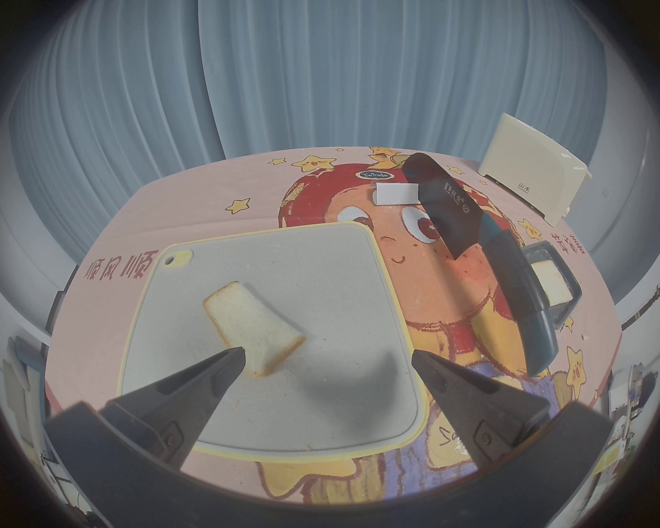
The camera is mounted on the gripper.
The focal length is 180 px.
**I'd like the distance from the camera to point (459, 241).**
14.6 cm

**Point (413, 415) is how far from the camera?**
8.4 cm

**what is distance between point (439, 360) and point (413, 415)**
4.5 cm

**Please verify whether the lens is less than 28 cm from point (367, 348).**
yes

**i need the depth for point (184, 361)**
10.1 cm

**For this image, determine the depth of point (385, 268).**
14.8 cm

